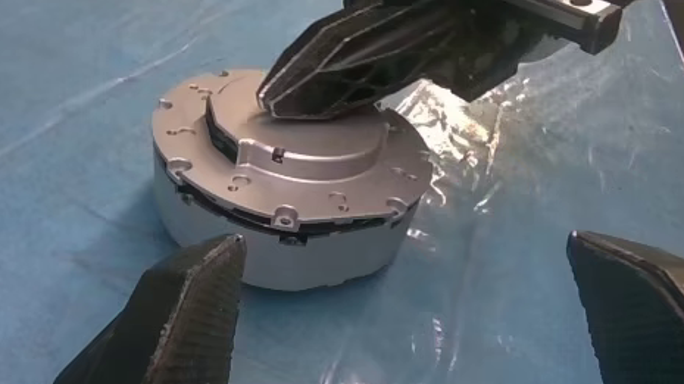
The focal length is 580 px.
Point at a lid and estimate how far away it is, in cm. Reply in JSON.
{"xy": [290, 158], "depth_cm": 17.1}
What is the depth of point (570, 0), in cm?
15.8
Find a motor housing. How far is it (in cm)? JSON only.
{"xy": [268, 244], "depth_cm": 16.9}
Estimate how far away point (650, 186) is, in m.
0.283
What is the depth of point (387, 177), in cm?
18.6
